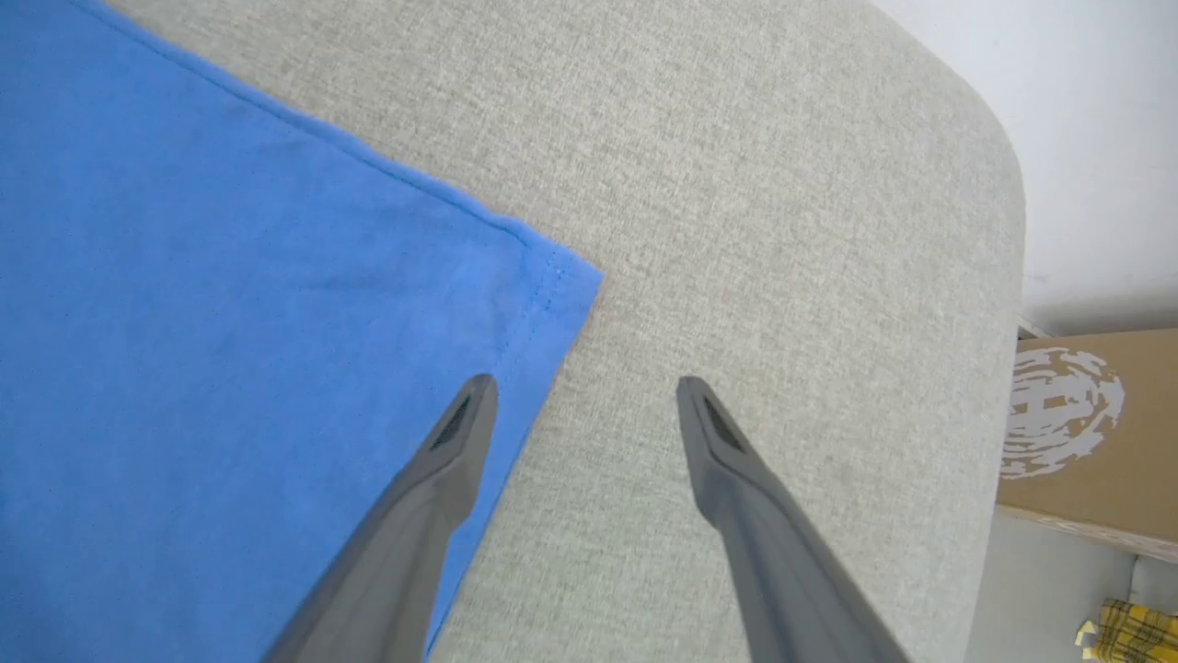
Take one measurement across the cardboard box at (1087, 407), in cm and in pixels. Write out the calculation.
Real span ≈ 26.0 cm
Opposite edges: (1087, 336), (1087, 536)
Span in pixels = 536 − 336 = 200 px
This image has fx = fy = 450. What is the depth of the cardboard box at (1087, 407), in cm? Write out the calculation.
Distance from the camera = focal length × real span / span in pixels = 450 × 26.0 / 200 = 58.5 cm
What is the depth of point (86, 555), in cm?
10.4
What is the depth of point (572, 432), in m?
0.147
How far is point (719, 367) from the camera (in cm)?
16.7
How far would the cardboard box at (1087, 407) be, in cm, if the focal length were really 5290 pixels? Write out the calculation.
Distance from the camera = focal length × real span / span in pixels = 5290 × 26.0 / 200 = 687.7 cm
